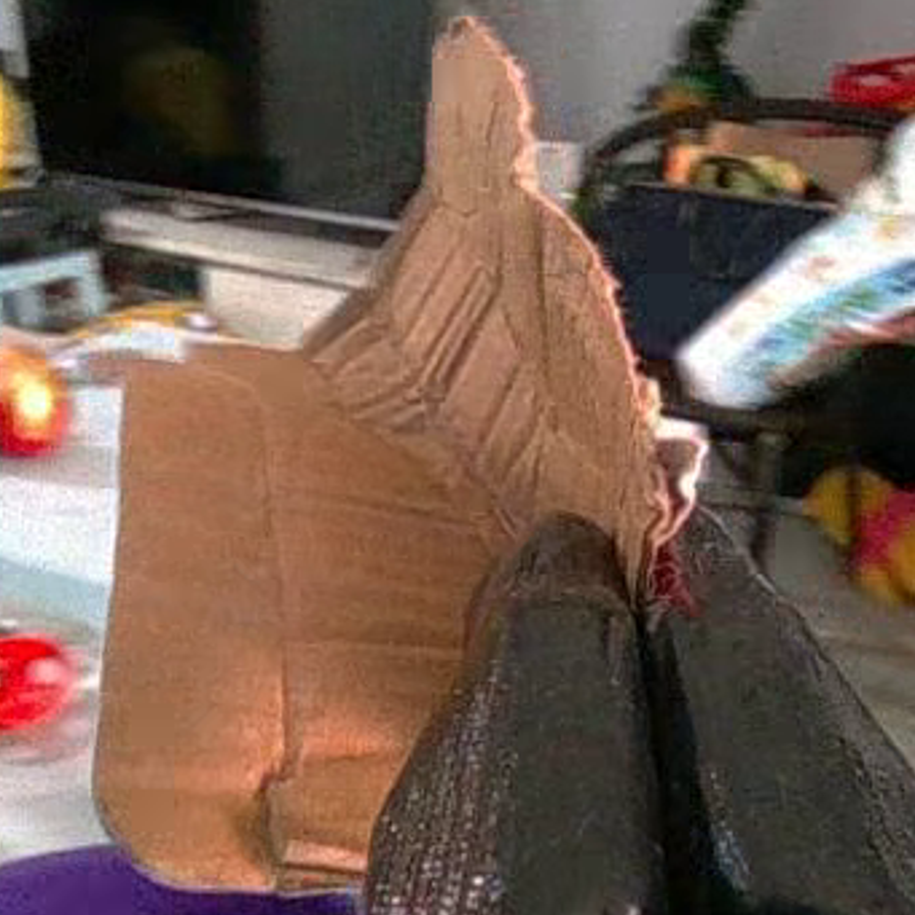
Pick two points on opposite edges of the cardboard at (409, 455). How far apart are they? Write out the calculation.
Physical size ≈ 7.6 cm
Opposite edges: (98, 794), (594, 255)
Apparent size = sqrt((594 - 98)^2 + (794 - 255)^2) = 732 px
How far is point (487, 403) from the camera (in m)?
0.141
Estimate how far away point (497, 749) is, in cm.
6.3
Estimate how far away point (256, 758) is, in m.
0.119
